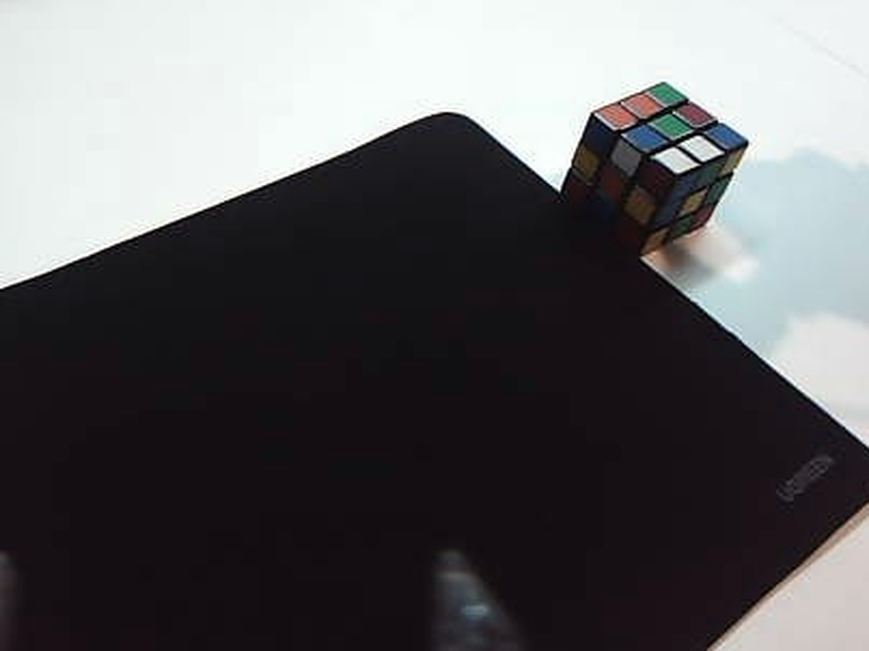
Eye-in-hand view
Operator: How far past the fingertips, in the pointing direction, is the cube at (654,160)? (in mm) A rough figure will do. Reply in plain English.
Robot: Around 361 mm forward.
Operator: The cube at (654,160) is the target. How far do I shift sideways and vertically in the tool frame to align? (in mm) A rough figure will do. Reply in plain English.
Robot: Move the gripper 171 mm to the right and 131 mm down.
